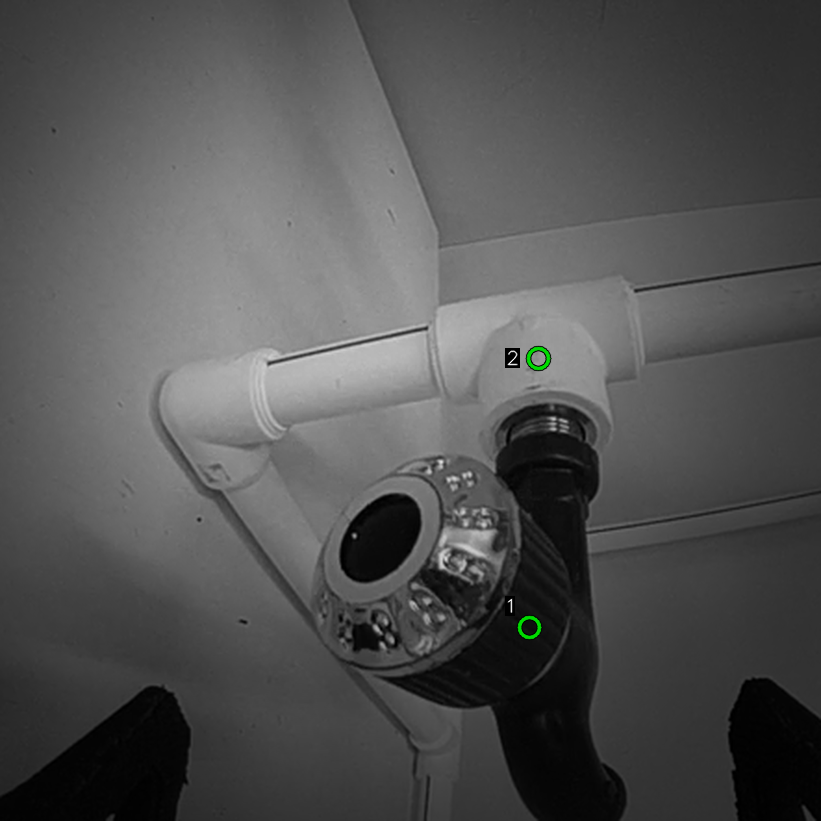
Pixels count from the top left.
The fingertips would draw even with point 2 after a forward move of 10 centimeters.
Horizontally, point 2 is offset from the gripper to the right.
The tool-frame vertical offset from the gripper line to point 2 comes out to 2 centimeters up.
